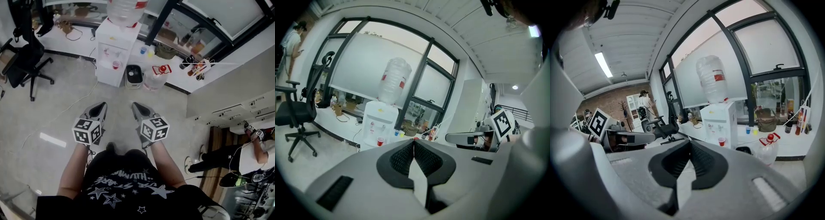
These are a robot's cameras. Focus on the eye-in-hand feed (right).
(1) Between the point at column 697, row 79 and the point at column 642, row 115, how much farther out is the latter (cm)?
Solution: 35.3
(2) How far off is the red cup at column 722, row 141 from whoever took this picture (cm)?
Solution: 56.3
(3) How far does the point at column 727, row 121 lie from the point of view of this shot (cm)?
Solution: 48.6
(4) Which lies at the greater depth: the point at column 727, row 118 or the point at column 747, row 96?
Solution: point at column 747, row 96
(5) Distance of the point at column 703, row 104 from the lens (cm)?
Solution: 144.7
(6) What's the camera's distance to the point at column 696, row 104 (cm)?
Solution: 160.9
